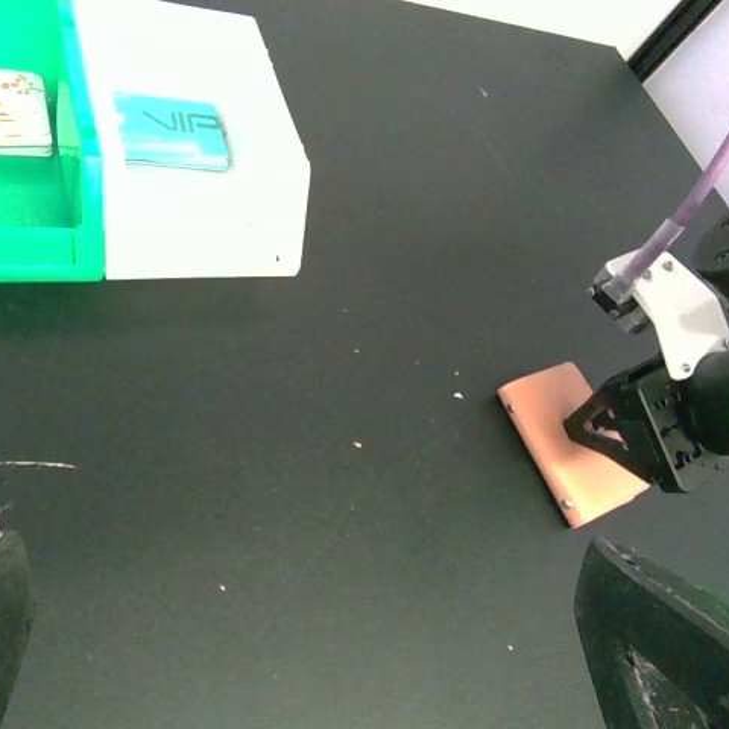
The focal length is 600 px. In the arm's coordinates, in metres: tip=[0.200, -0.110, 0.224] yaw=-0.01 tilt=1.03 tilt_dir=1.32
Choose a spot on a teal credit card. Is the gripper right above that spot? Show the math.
Teal credit card: pixel (170, 132)
Where the gripper would land: (137, 669)
Offset right in the image ≈ -0.027 m, after correcting for the viewing angle (in raw pixels, the point is right of the landing spot)
Offset up in the image ≈ 0.342 m
Image right, in the arm's axes = (cos(yaw), sin(yaw)) = (cos(-0.01), sin(-0.01)) = (1.000, -0.010)
Image up, in the arm's axes = (-sin(yaw), cos(yaw)) = (0.010, 1.000)
Move = offset right × image right + offset up × image up = -0.027 × (1.000, -0.010) + 0.342 × (0.010, 1.000) = (-0.024, 0.342) m
Target = tip + move = (0.200, -0.110) + (-0.024, 0.342) = (0.176, 0.232) m
Distance to move = √((-0.024)² + 0.342²) = 0.343 m
Lined up (within 0.02 m)? 0.343 ≥ 0.02, so no
